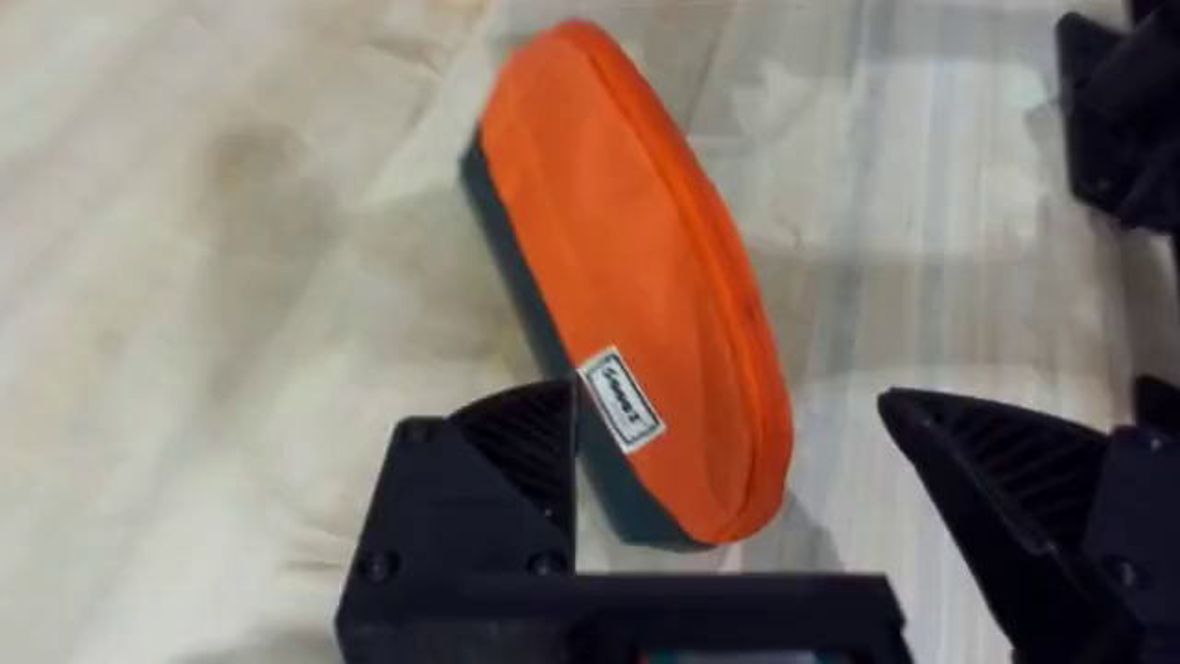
Can u tell how long the orange bag seen at (x=609, y=224) is
(in centimetres) Write numbers in words.

Twenty-one centimetres.

I'm wondering how far the orange bag seen at (x=609, y=224) is from the small label seen at (x=624, y=406). (in centimetres) Write numbers in words.

Seven centimetres.

